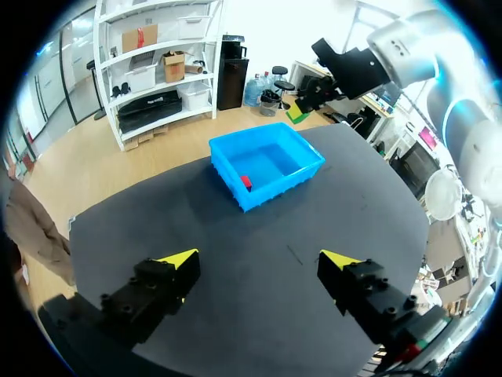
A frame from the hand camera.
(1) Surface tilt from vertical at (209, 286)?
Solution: 90 deg.
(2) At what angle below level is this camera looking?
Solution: 53 deg.
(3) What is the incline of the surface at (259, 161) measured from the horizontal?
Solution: 3 deg.
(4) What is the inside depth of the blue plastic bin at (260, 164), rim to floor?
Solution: 6.9cm.
